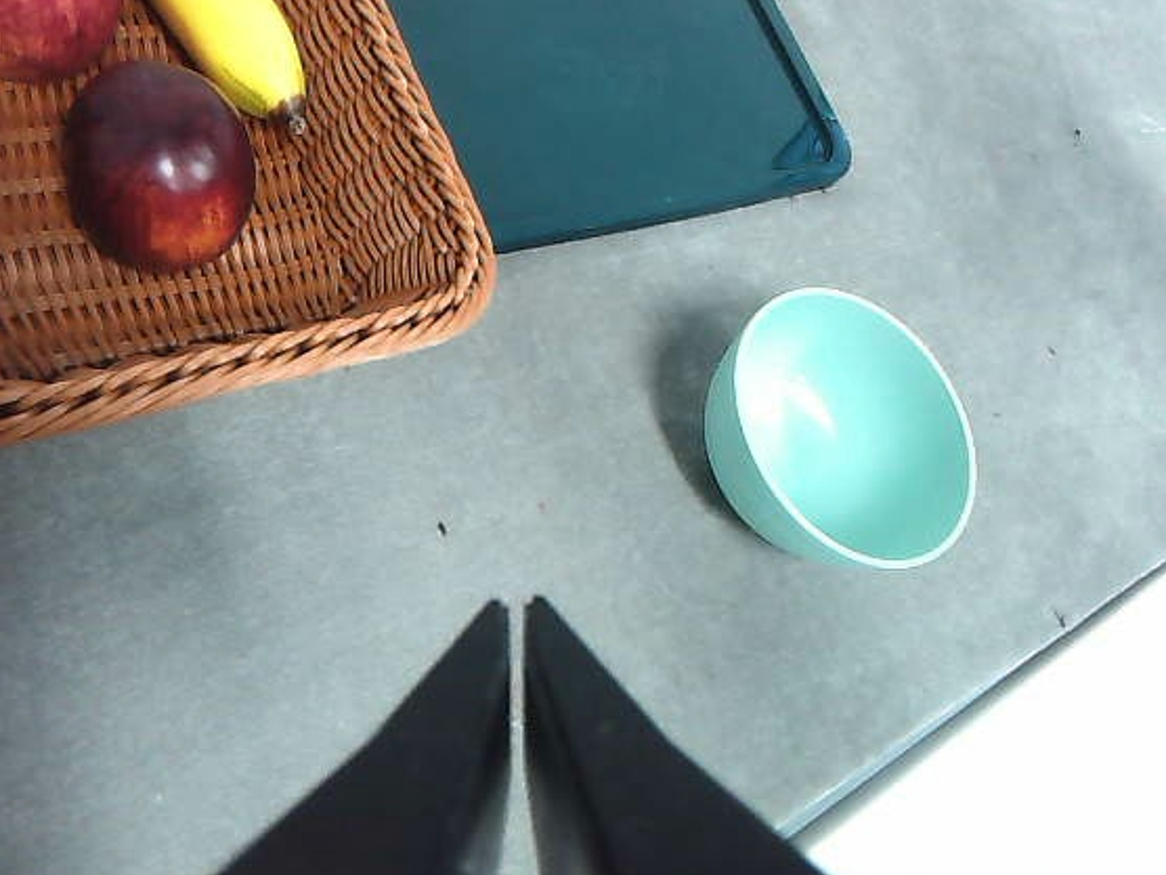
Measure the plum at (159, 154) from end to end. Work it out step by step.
Actual span ≈ 6.6 cm
Endpoints: (159, 61), (159, 271)
Span in the image = 271 - 61 = 210 px
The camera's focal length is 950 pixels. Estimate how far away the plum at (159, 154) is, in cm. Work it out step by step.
Distance from the camera = focal length × actual span / span in the image = 950 × 6.6 / 210 = 29.9 cm
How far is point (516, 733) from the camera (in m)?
0.337
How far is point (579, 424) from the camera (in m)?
0.402
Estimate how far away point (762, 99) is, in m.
0.526
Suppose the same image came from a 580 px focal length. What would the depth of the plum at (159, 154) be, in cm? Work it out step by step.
Distance from the camera = focal length × actual span / span in the image = 580 × 6.6 / 210 = 18.2 cm
